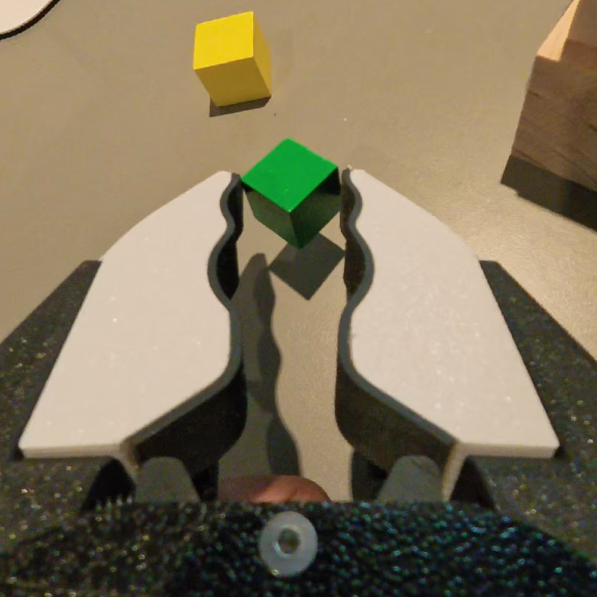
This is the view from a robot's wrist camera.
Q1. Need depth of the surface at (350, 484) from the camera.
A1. I'd estimate 150 mm.

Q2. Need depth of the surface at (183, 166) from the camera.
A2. I'd estimate 195 mm.

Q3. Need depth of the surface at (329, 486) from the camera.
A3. I'd estimate 151 mm.

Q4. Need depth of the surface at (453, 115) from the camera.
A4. I'd estimate 171 mm.

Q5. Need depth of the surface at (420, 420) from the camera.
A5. I'd estimate 70 mm.

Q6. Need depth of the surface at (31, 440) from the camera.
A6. I'd estimate 67 mm.

